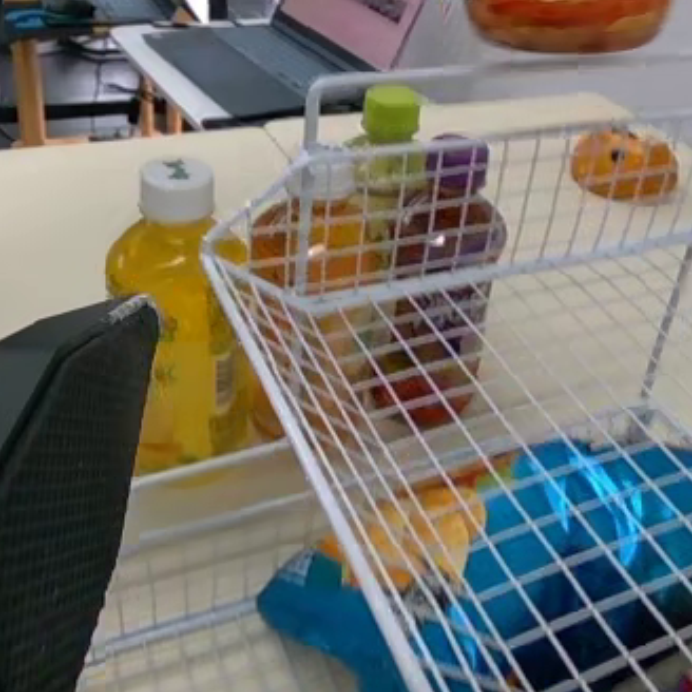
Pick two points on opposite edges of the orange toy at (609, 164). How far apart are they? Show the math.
Physical size ≈ 8.3 cm
Endpoints: (572, 164), (676, 164)
Apparent size = 676 − 572 = 104 px
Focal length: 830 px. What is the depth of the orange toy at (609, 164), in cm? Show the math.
Depth = focal length × physical size / apparent size = 830 × 8.3 / 104 = 66.2 cm
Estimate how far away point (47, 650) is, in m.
0.069
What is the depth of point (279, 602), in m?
0.317
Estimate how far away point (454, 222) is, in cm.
38.8
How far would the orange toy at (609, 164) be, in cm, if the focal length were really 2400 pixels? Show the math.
Depth = focal length × physical size / apparent size = 2400 × 8.3 / 104 = 191.5 cm
